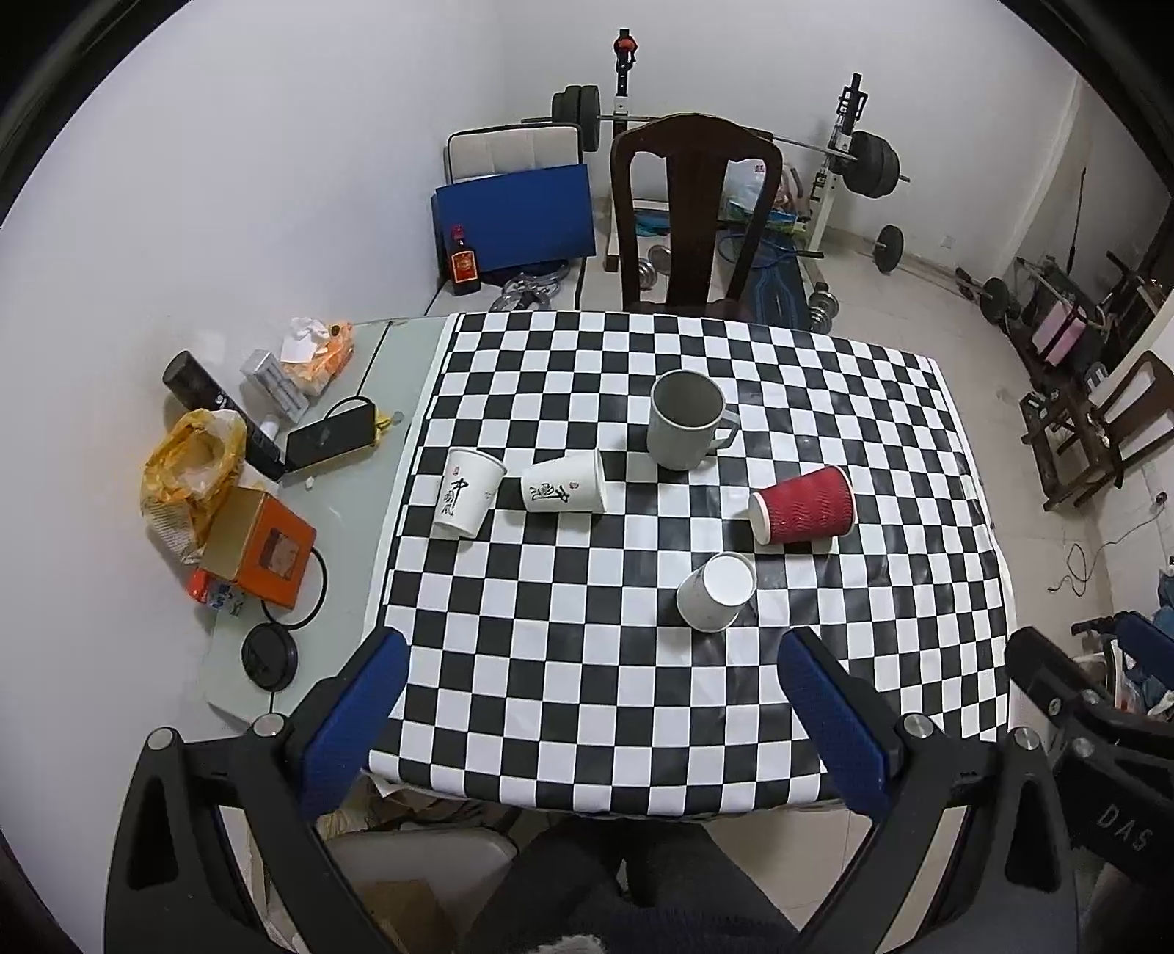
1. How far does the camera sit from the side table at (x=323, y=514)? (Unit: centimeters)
52.8
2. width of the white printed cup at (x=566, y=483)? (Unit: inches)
2.2
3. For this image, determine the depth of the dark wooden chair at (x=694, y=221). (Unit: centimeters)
91.1
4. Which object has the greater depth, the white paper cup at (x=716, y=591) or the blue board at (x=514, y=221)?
blue board
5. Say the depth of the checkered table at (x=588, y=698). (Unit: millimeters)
428
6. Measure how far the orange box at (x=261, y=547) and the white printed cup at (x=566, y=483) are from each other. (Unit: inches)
14.0
